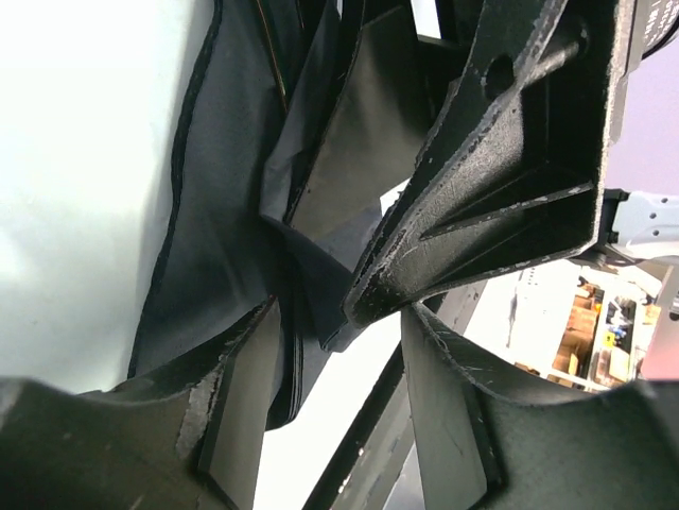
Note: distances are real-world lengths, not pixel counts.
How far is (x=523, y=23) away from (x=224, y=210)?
0.10 metres

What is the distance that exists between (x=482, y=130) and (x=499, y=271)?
51 millimetres

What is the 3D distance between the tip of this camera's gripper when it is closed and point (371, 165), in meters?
0.06

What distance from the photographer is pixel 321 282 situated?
0.619 feet

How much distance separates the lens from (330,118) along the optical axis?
158 millimetres

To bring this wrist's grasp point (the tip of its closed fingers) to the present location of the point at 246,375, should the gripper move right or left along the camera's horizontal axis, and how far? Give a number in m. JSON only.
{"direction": "left", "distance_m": 0.021}

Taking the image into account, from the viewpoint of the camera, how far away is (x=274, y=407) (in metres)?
0.20

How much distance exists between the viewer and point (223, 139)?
0.13 m

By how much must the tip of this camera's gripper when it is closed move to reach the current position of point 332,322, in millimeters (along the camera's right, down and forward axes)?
(-3, 12, 44)

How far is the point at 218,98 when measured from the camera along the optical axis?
0.423 ft

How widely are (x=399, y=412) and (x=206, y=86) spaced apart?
0.32m

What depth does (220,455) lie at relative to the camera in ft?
0.26

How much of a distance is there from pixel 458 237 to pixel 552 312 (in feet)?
2.73

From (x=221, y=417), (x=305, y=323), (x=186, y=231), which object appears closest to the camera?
(x=221, y=417)

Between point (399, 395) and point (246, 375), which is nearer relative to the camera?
point (246, 375)

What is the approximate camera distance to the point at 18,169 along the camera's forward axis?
91mm

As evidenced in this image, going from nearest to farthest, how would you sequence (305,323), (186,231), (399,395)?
(186,231) → (305,323) → (399,395)

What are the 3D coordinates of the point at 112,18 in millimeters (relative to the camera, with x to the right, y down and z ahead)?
(-56, -58, 100)

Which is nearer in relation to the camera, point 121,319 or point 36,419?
point 36,419

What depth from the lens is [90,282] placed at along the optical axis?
0.11 m

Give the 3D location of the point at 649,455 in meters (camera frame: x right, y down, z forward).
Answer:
(0.025, 0.016, 0.034)

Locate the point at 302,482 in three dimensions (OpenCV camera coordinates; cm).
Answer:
(-2.4, 13.5, 24.9)

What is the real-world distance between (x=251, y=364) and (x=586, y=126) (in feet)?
0.36

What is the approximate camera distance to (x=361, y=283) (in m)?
0.13

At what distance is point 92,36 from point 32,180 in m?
0.04

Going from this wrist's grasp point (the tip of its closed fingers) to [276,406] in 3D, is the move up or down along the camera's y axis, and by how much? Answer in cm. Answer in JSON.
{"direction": "down", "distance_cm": 5.2}
